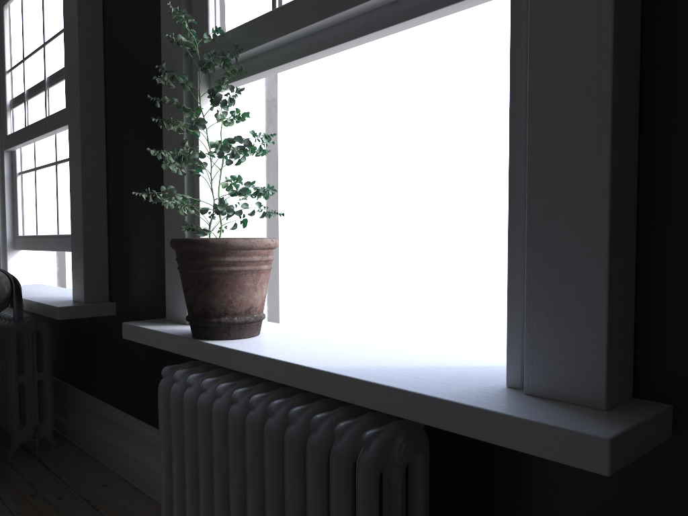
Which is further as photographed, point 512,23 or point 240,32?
point 240,32

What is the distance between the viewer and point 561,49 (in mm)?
1204

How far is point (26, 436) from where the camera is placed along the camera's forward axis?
3.47 m

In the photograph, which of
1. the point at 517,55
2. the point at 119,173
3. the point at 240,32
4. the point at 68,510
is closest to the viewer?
the point at 517,55

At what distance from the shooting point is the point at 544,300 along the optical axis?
1.25 metres

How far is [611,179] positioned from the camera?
45.1 inches

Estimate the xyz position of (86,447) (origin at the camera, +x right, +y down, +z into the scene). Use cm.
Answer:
(-152, 104, 351)

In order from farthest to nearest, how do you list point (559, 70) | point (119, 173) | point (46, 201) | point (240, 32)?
point (46, 201) → point (119, 173) → point (240, 32) → point (559, 70)

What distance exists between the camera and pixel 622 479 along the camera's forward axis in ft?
4.21

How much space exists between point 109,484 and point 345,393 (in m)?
2.14

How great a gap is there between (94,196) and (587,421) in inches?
112

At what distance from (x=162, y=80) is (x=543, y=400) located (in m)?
1.63

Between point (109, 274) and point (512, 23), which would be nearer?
point (512, 23)

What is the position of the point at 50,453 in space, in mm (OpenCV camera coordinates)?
(-1722, 1078, 3491)

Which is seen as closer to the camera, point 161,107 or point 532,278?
point 532,278

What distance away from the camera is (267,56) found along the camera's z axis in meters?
2.06

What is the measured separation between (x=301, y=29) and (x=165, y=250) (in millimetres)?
1106

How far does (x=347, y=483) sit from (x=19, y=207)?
3893 millimetres

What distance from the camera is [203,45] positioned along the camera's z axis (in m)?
2.26

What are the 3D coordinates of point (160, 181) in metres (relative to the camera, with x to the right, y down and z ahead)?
(-0.86, -0.41, 2.80)

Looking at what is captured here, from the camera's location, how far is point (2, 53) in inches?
168

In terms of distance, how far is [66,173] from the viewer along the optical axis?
363 cm

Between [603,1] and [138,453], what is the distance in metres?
2.83
